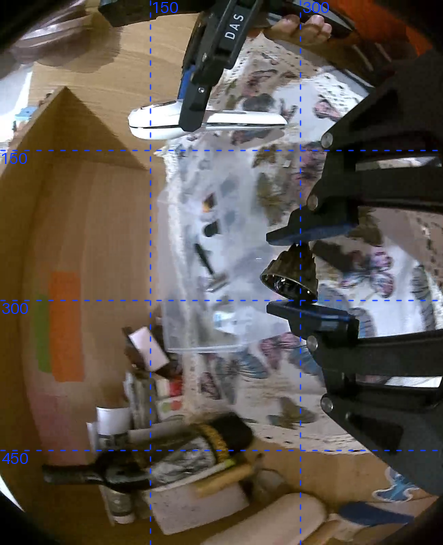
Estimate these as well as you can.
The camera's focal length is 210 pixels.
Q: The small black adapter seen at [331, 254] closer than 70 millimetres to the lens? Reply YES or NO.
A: NO
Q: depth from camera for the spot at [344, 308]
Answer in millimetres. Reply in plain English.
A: That's 161 millimetres.
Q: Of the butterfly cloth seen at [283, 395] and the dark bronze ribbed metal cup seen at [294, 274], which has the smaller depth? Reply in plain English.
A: Closer: the dark bronze ribbed metal cup
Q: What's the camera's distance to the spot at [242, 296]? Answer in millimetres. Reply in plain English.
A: Approximately 175 millimetres.
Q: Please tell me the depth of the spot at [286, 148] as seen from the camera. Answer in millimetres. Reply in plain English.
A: 219 millimetres.
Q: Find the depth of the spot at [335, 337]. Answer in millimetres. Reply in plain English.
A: It's 67 millimetres away.
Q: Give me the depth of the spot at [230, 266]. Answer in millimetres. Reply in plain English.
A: The camera is 178 millimetres from the spot at [230, 266].
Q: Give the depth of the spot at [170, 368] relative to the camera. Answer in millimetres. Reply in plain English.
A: I'd say 317 millimetres.
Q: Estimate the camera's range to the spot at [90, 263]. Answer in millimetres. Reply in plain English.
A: Somewhere near 368 millimetres.
